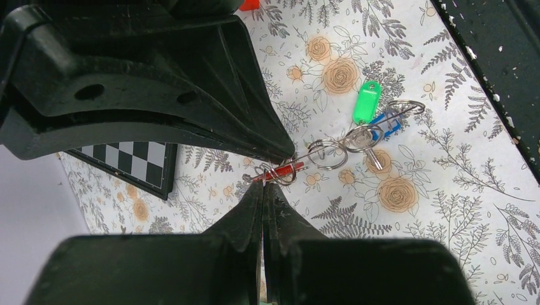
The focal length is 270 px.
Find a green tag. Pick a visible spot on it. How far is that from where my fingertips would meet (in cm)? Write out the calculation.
Where the fingertips would meet: at (267, 189), depth ≈ 14.9 cm
Green tag: at (370, 90), depth ≈ 29.4 cm
Forward = object depth - fingertip depth = 29.4 - 14.9 = 14.5 cm
Right of the fingertips ≈ 10.9 cm
Down from the fingertips ≈ -8.9 cm
Distance = sqrt(forward^2 + right^2 + down^2) = sqrt(14.5^2 + 10.9^2 + (-8.9)^2) = 20.2 cm
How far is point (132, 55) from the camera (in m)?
0.087
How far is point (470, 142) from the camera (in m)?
0.265
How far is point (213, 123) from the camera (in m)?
0.116
